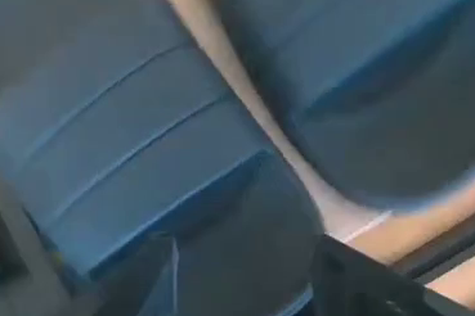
how much distance between gripper fingers and the black slide at pixel (379,45)
Use cm. No need to be exact. 9 centimeters
